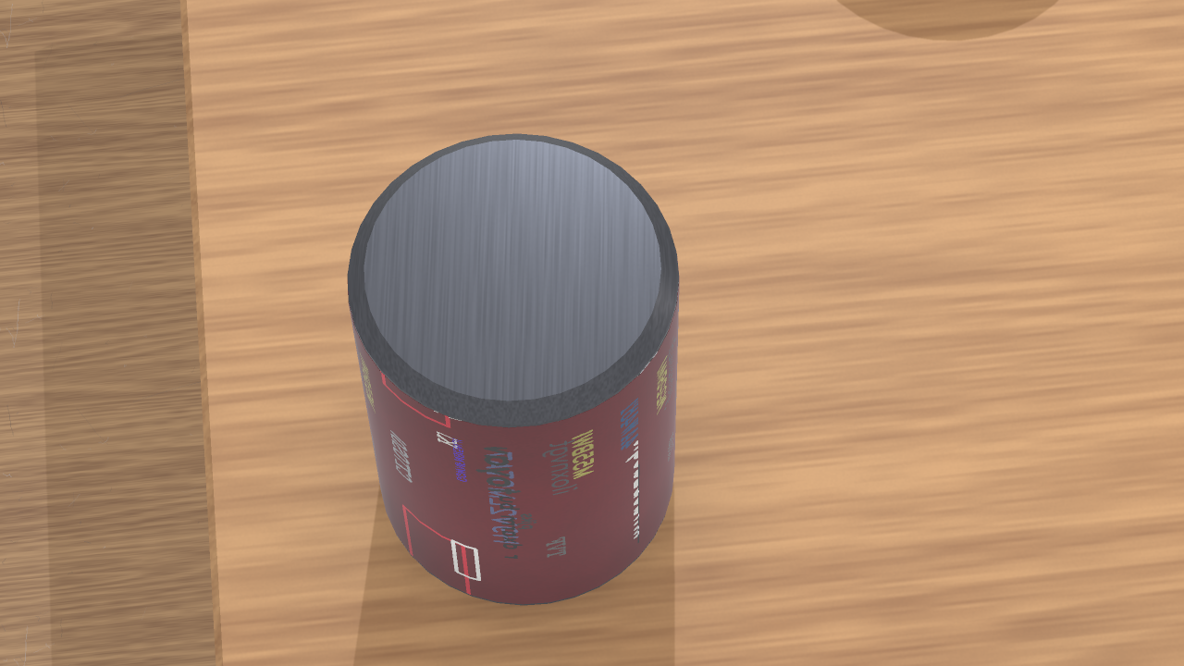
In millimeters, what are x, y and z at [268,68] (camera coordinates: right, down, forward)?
(-88, -72, 849)

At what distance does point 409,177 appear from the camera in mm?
706

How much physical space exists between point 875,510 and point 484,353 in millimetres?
145

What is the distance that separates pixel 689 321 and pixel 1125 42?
146mm

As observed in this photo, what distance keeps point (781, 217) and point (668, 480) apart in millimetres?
93

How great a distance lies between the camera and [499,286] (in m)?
0.69

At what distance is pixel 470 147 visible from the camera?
709 millimetres

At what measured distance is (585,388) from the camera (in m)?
0.68

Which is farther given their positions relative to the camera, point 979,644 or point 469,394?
point 979,644

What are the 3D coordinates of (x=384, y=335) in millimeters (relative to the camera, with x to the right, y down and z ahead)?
(-46, 1, 687)

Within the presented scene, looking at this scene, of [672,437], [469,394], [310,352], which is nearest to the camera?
[469,394]

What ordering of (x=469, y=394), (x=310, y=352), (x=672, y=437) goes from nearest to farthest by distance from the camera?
(x=469, y=394), (x=672, y=437), (x=310, y=352)

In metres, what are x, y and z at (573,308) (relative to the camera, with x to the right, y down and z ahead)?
(-0.004, -0.005, 0.690)

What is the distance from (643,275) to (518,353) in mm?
34

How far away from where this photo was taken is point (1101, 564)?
2.557ft

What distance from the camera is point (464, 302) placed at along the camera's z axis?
69.1 centimetres

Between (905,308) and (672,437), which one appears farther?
(905,308)

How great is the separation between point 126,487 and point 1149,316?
2.985 ft

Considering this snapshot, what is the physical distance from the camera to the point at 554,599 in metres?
0.77

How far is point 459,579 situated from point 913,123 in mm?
181

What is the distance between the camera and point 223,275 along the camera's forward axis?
82.0 centimetres

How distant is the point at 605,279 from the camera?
2.274ft
